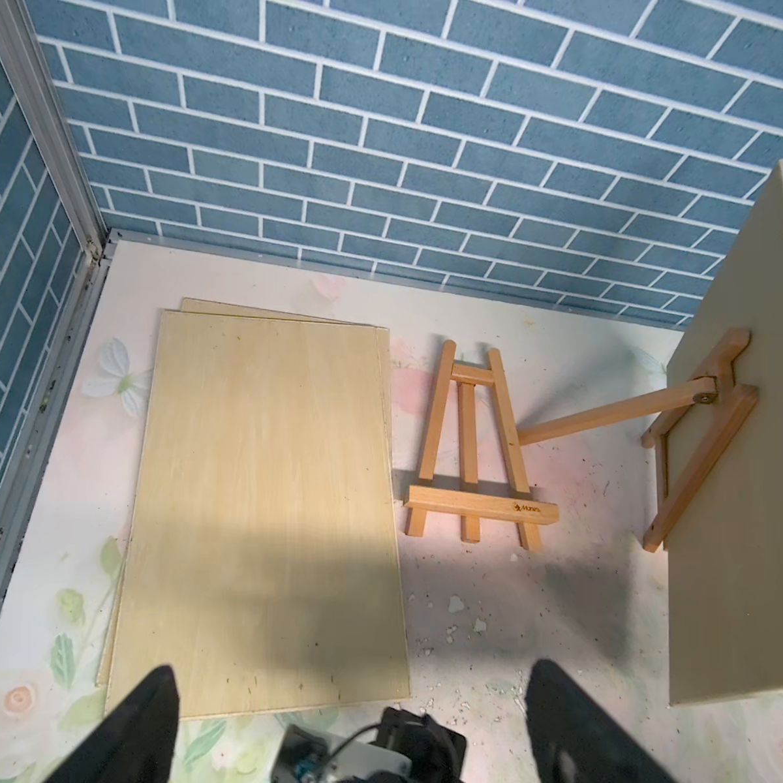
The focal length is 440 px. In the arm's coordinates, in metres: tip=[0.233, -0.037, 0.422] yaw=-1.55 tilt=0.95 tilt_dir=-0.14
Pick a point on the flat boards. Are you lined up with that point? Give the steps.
Flat boards: at (270, 509)
Spot straight below the gripper: (271, 659)
Gap right in the picture ≈ -0.012 m
Gap up in the picture ≈ 0.147 m
Picture right, in the arm's axes = (cos(yaw), sin(yaw)) = (cos(-1.55), sin(-1.55)) = (0.021, -1.000)
Picture up, in the arm's axes = (-sin(yaw), cos(yaw)) = (1.000, 0.021)
Move = gap right · picture right + gap up · picture up = -0.012 · (0.021, -1.000) + 0.147 · (1.000, 0.021) = (0.147, 0.015) m
New position = tip + move = (0.233, -0.037) + (0.147, 0.015) = (0.380, -0.022) m
Length of the move = √(0.147² + 0.015²) = 0.148 m
Lined up (within 0.02 m)? 0.148 ≥ 0.02, so no
